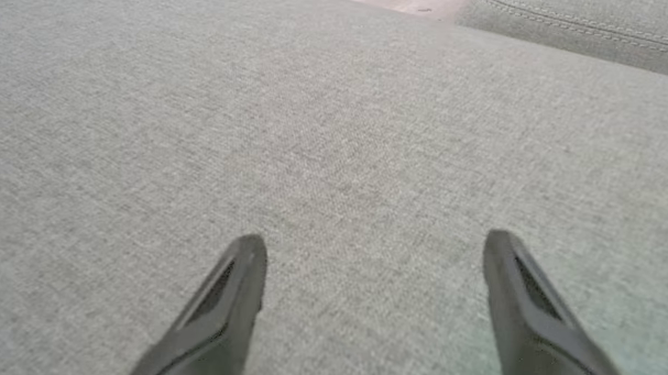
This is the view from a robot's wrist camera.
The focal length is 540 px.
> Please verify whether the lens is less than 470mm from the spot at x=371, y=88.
Yep
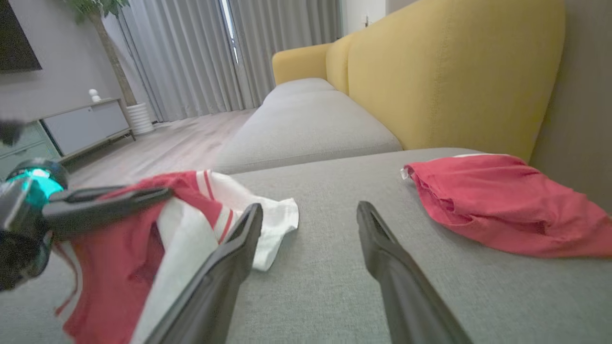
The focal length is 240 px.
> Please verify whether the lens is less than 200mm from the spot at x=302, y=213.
Nope
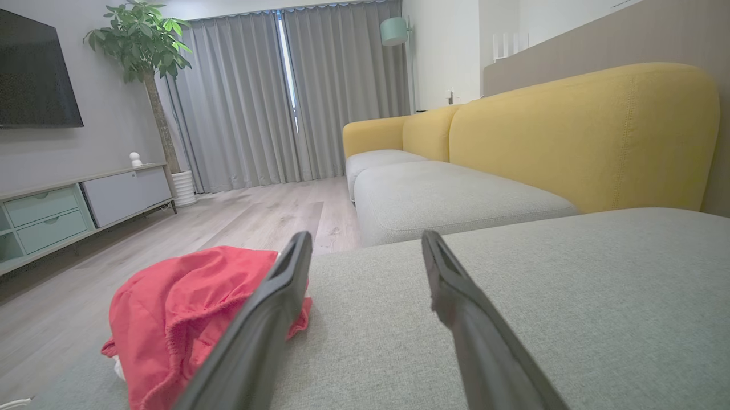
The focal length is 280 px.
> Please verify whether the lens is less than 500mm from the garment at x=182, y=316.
Yep
